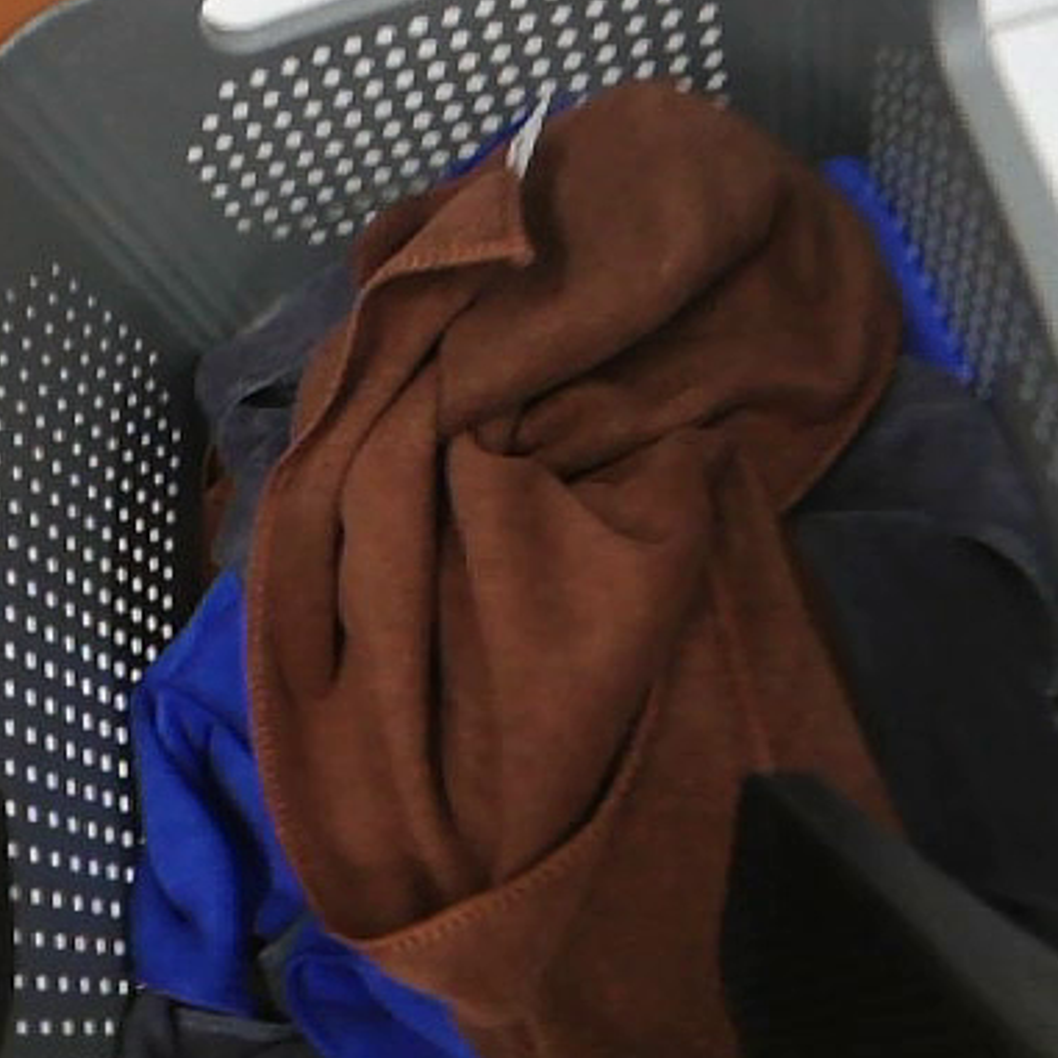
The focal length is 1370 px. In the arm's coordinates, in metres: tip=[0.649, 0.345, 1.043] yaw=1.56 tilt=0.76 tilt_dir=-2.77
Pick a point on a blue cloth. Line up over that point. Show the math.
Blue cloth: at (217, 895)
Where the gripper would land: (637, 944)
Gap right in the picture ≈ -0.120 m
Gap up in the picture ≈ 0.014 m
Picture right, in the arm's axes = (cos(yaw), sin(yaw)) = (cos(1.56), sin(1.56)) = (0.011, 1.000)
Picture up, in the arm's axes = (-sin(yaw), cos(yaw)) = (-1.000, 0.011)
Move = gap right · picture right + gap up · picture up = -0.120 · (0.011, 1.000) + 0.014 · (-1.000, 0.011) = (-0.015, -0.120) m
Target = tip + move = (0.649, 0.345) + (-0.015, -0.120) = (0.634, 0.225) m
Distance to move = √((-0.015)² + (-0.120)²) = 0.121 m
Lined up before the move (within 0.02 m)? 0.121 ≥ 0.02, so no
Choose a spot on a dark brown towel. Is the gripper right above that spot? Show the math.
Dark brown towel: at (531, 645)
Where the gripper would land: (637, 944)
Gap right in the picture ≈ -0.016 m
Gap up in the picture ≈ 0.059 m
Picture right, in the arm's axes = (cos(yaw), sin(yaw)) = (cos(1.56), sin(1.56)) = (0.011, 1.000)
Picture up, in the arm's axes = (-sin(yaw), cos(yaw)) = (-1.000, 0.011)
Move = gap right · picture right + gap up · picture up = -0.016 · (0.011, 1.000) + 0.059 · (-1.000, 0.011) = (-0.059, -0.015) m
Target = tip + move = (0.649, 0.345) + (-0.059, -0.015) = (0.590, 0.330) m
Distance to move = √((-0.059)² + (-0.015)²) = 0.061 m
Lined up (within 0.02 m)? 0.061 ≥ 0.02, so no
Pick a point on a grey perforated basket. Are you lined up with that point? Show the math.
Grey perforated basket: at (151, 176)
Where the gripper would land: (637, 944)
Gap right in the picture ≈ -0.146 m
Gap up in the picture ≈ 0.235 m
Picture right, in the arm's axes = (cos(yaw), sin(yaw)) = (cos(1.56), sin(1.56)) = (0.011, 1.000)
Picture up, in the arm's axes = (-sin(yaw), cos(yaw)) = (-1.000, 0.011)
Move = gap right · picture right + gap up · picture up = -0.146 · (0.011, 1.000) + 0.235 · (-1.000, 0.011) = (-0.237, -0.143) m
Target = tip + move = (0.649, 0.345) + (-0.237, -0.143) = (0.412, 0.202) m
Distance to move = √((-0.237)² + (-0.143)²) = 0.277 m
Lined up (within 0.02 m)? 0.277 ≥ 0.02, so no
